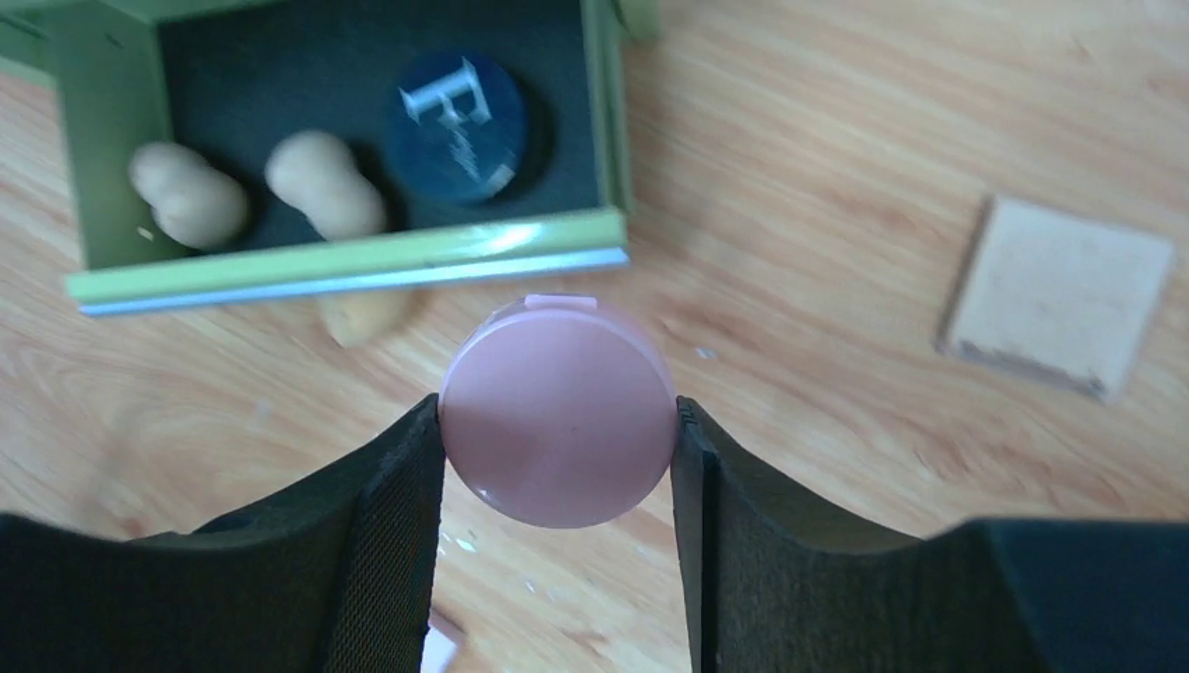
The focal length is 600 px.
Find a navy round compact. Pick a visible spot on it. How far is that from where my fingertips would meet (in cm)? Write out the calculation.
Where the fingertips would meet: at (564, 412), depth ≈ 14.9 cm
Navy round compact: at (454, 126), depth ≈ 25.2 cm
Ahead = object depth - fingertip depth = 25.2 - 14.9 = 10.3 cm
Right of the fingertips ≈ -5.0 cm
Down from the fingertips ≈ -10.6 cm
Total distance = sqrt(ahead^2 + right^2 + down^2) = sqrt(10.3^2 + (-5.0)^2 + (-10.6)^2) = 15.6 cm
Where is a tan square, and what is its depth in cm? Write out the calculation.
Location: (1059, 295)
Opposite edges: (1031, 377), (1079, 217)
Span in the image = sqrt((1079 - 1031)^2 + (377 - 217)^2) = 167 px
Actual span ≈ 6.6 cm
Distance from the camera = focal length * actual span / span in the image = 600 * 6.6 / 167 = 23.7 cm
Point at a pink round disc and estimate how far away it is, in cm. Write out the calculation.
Location: (554, 400)
Opposite edges: (476, 329), (644, 498)
Span in the image = sqrt((644 - 476)^2 + (498 - 329)^2) = 238 px
Actual span ≈ 5.3 cm
Distance from the camera = focal length * actual span / span in the image = 600 * 5.3 / 238 = 13.4 cm
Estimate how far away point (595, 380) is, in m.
0.127
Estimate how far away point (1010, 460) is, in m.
0.254
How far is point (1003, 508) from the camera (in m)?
0.255
